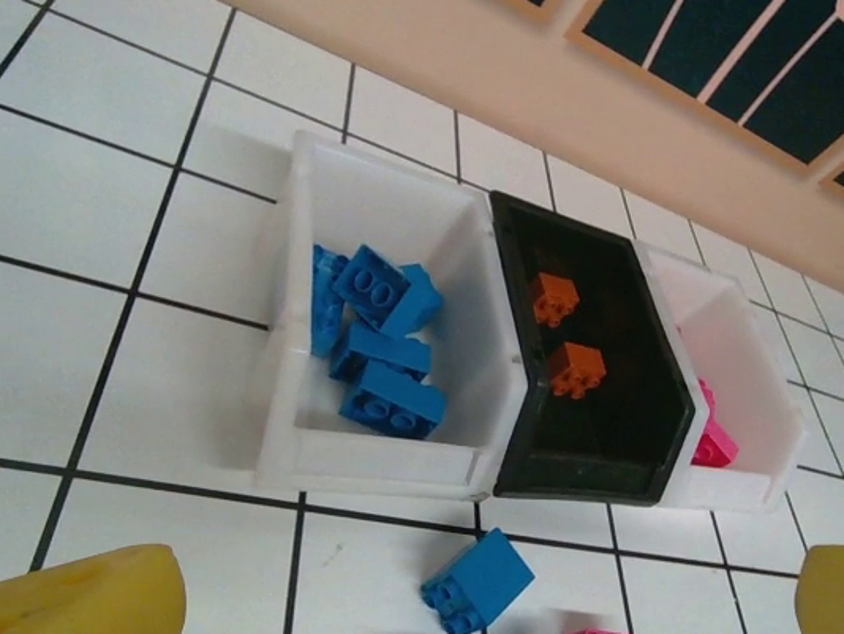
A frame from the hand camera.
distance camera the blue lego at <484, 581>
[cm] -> The blue lego at <484, 581> sits about 29.8 cm away.
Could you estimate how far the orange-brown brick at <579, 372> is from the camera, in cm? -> The camera is 41.2 cm from the orange-brown brick at <579, 372>.
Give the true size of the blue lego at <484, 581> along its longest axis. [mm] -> 48 mm.
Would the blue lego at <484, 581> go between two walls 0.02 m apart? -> No.
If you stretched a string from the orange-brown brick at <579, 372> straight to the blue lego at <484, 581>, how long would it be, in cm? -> Best guess: 16.1 cm.
